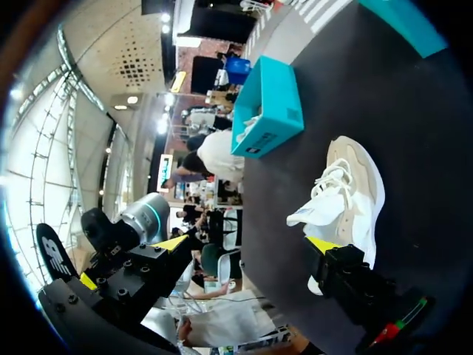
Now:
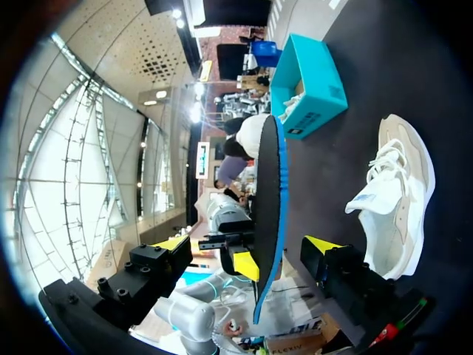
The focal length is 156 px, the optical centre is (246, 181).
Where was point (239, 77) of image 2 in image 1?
[209, 92]
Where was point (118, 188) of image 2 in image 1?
[81, 193]
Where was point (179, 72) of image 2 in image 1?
[153, 80]
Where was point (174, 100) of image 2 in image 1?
[143, 107]
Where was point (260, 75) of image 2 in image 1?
[229, 92]
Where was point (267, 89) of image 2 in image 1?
[233, 107]
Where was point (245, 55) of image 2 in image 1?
[219, 71]
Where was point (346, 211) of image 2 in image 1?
[289, 224]
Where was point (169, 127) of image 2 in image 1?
[135, 136]
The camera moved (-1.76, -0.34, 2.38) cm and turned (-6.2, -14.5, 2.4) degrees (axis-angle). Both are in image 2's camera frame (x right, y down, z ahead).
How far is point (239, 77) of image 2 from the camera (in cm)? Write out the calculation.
Same point in image 1: (209, 92)
Lens distortion: too large to triangulate
Depth by eye ~ 443.9 cm
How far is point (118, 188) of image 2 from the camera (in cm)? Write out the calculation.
Same point in image 1: (81, 193)
Lens distortion: too large to triangulate
Depth by eye ~ 407.1 cm
